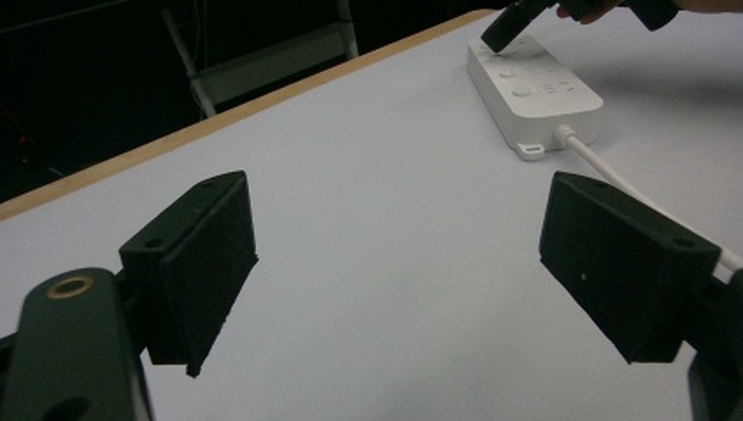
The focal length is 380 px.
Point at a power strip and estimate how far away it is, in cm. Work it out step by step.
Location: (537, 99)
Endpoints: (491, 114), (569, 70)
Size in pixels = √((569 - 491)² + (114 - 70)²) = 90 px
True size ≈ 7.7 cm
Distance from the camera = focal length × true size / size in pixels = 380 × 7.7 / 90 = 32.5 cm
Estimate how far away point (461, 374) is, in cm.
18.0
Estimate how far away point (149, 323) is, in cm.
7.3
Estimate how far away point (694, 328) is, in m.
0.069
